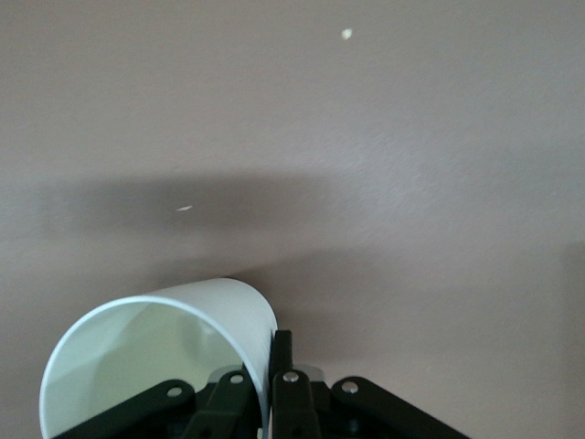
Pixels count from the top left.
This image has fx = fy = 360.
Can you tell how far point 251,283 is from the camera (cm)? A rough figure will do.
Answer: 20 cm
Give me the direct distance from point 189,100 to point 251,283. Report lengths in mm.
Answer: 105 mm
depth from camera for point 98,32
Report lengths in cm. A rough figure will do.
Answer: 19 cm
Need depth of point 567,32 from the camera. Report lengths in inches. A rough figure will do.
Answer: 7 in
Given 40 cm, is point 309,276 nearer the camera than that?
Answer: yes
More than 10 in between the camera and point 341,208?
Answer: no
